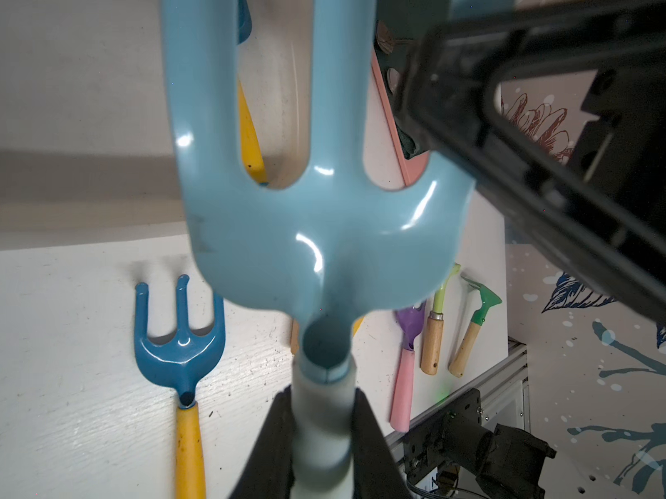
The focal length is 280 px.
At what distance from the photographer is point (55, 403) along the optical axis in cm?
19.8

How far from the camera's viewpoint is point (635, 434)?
54.7 cm

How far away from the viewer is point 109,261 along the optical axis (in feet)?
0.702

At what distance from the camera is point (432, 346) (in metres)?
0.427

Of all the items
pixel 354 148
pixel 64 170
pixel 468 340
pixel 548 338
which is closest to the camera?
pixel 354 148

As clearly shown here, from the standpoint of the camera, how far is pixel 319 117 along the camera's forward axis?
63 mm

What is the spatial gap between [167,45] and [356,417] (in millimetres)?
95

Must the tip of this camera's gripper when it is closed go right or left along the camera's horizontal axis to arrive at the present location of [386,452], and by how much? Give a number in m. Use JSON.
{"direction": "right", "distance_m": 0.017}

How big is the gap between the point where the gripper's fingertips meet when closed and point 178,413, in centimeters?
20.7

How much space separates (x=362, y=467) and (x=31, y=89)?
0.288 meters

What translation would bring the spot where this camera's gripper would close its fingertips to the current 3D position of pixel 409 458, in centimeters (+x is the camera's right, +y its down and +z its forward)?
(11.3, 23.2, 31.7)

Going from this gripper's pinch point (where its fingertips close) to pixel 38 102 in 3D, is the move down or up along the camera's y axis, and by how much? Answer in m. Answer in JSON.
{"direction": "up", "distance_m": 0.145}

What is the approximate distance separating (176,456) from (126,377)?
7.8cm

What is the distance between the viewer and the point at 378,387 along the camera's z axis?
1.288ft

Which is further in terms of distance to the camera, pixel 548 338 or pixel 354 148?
pixel 548 338

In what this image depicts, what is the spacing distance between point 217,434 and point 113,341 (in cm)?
12.8

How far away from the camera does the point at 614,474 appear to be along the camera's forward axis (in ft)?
1.890

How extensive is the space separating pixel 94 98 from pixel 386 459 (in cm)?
28.2

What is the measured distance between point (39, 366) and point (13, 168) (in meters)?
0.131

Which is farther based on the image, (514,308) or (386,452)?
(514,308)

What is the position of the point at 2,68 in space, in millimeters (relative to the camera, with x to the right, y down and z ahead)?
(-220, -113, 174)

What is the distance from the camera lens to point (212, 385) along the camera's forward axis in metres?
0.265

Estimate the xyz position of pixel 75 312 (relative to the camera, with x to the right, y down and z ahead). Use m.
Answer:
(-0.194, 0.045, 0.203)

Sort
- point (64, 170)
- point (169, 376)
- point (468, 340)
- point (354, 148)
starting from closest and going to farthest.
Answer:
point (354, 148) → point (64, 170) → point (169, 376) → point (468, 340)

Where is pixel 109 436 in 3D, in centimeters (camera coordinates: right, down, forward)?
(-17.8, 14.0, 21.8)

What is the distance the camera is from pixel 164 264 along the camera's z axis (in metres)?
0.238

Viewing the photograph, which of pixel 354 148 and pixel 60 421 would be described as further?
pixel 60 421
